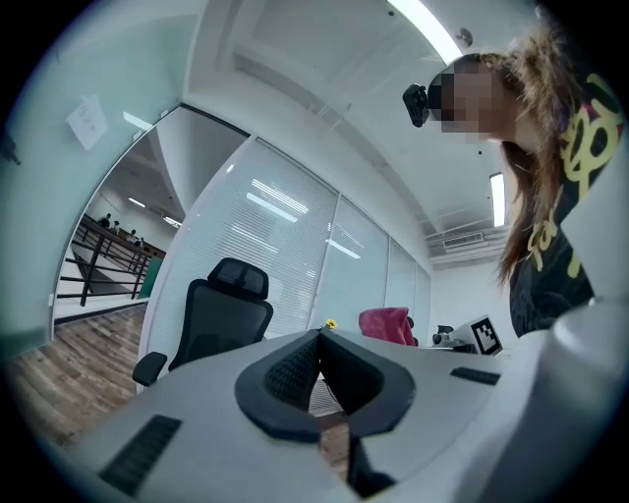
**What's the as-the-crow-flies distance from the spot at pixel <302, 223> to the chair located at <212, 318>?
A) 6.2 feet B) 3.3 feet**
B

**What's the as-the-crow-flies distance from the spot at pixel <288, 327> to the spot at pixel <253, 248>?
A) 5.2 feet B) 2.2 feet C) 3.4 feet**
B

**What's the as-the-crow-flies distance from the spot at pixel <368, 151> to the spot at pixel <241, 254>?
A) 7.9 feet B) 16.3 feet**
A

